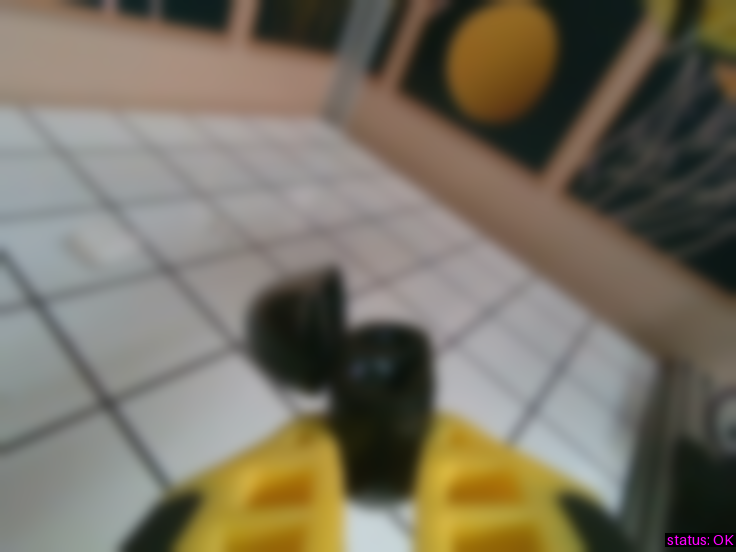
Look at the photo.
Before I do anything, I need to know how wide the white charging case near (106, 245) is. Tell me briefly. Somewhere near 46 millimetres.
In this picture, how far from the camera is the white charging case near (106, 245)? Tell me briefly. The depth is 357 millimetres.
